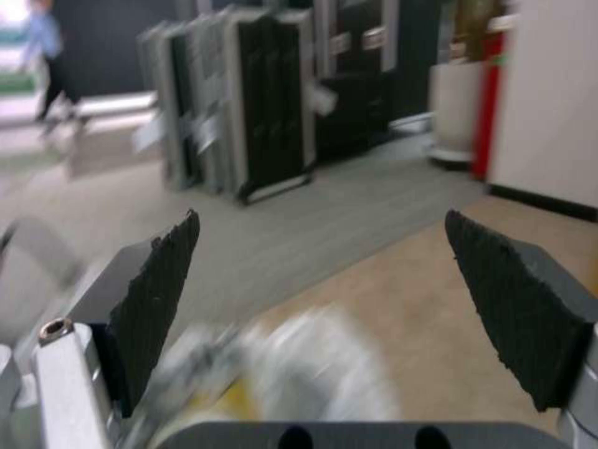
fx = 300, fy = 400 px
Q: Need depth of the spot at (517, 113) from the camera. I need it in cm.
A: 134.2cm
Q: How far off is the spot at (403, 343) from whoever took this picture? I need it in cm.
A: 76.6cm
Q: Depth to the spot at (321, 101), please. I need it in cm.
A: 181.2cm
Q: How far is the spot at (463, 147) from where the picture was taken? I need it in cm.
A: 177.9cm
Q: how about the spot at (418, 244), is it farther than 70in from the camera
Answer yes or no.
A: no
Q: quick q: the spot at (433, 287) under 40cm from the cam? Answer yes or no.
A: no
